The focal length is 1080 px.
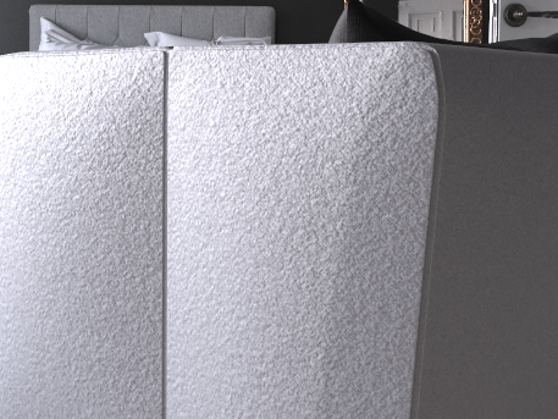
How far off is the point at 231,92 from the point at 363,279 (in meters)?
0.26

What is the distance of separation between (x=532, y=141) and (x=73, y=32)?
704 cm

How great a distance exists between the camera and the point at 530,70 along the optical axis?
1107 millimetres

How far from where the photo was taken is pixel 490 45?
4.69 feet

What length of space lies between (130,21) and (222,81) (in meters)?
6.79

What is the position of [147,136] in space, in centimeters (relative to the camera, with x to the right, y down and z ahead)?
(-15, -9, 126)

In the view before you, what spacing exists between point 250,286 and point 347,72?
0.25 metres

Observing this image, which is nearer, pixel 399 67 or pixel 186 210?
pixel 399 67

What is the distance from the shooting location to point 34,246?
1394mm

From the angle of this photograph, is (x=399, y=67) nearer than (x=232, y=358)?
Yes

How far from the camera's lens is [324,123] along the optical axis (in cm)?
107

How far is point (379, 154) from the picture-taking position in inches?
40.8

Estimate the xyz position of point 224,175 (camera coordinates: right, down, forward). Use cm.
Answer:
(-6, -4, 117)

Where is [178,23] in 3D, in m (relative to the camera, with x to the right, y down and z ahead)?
(-0.72, -1.34, 7.75)

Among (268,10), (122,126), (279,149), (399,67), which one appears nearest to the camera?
(399,67)

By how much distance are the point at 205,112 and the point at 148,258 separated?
0.66 ft

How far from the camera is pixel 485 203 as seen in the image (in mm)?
1053

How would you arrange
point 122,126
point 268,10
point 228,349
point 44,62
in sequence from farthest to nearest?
point 268,10
point 44,62
point 122,126
point 228,349

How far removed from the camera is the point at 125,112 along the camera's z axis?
1.28 meters

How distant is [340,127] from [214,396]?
0.35m

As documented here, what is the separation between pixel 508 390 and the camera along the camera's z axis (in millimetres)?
1129

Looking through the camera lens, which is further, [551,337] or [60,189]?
[60,189]

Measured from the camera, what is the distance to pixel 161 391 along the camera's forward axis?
129 cm
